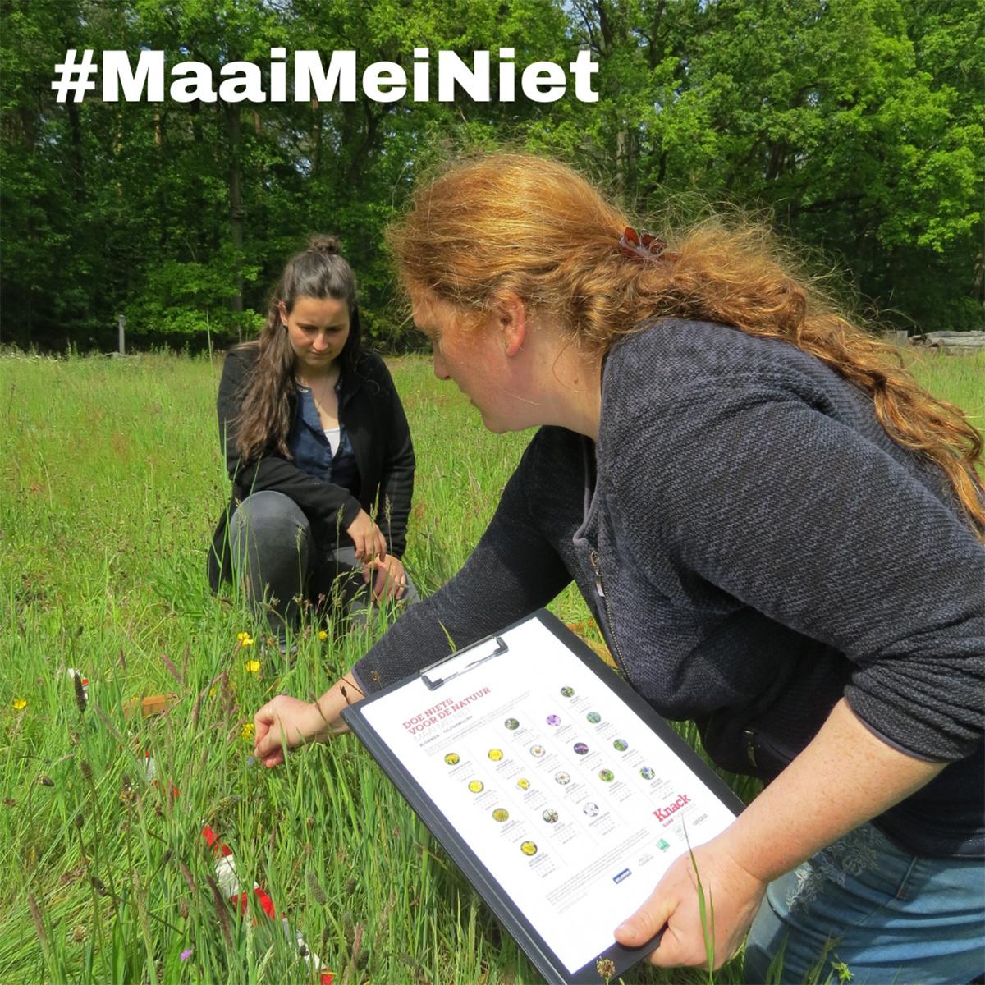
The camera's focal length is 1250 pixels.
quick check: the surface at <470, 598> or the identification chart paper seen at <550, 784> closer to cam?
Looks like the identification chart paper seen at <550, 784>.
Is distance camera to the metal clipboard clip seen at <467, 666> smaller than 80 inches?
yes
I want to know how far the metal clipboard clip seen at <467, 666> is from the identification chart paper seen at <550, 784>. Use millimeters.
Estimated: 130 millimeters.
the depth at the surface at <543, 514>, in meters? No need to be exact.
1.21 meters from the camera.
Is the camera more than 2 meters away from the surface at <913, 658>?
no
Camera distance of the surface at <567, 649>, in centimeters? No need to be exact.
Depth: 114 centimeters.
